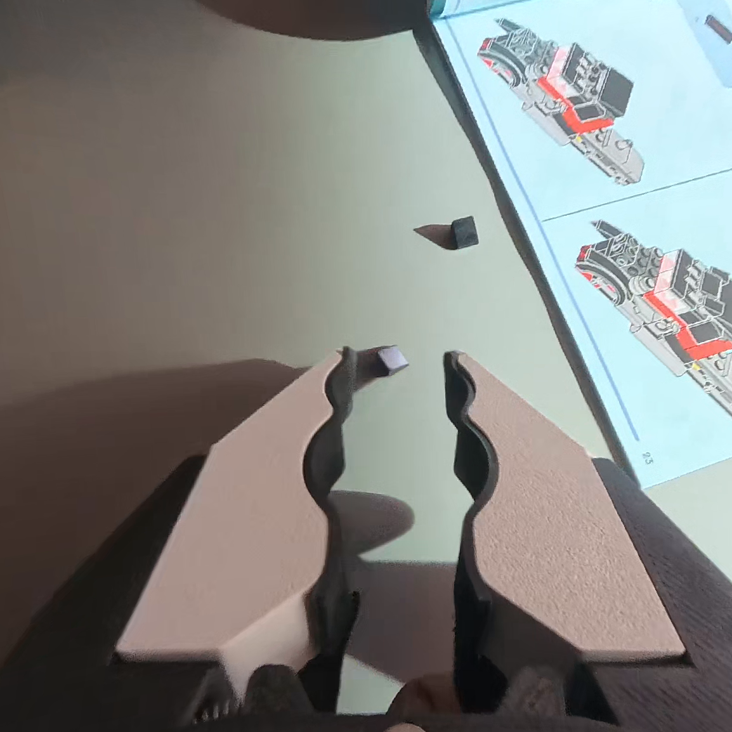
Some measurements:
The point at (721, 117) is how far from the camera? Measure in mm.
196
hey which is further back, the point at (266, 104) or the point at (307, 578)
point at (266, 104)
Depth of the point at (159, 278) from the viewer? Measure in mm.
178
What is the distance between the camera and the point at (363, 43)? Measure in mm.
212
What's the camera's distance to the point at (665, 670)? Measure in mm.
57
the depth at the point at (192, 205)? Measure in mm.
188
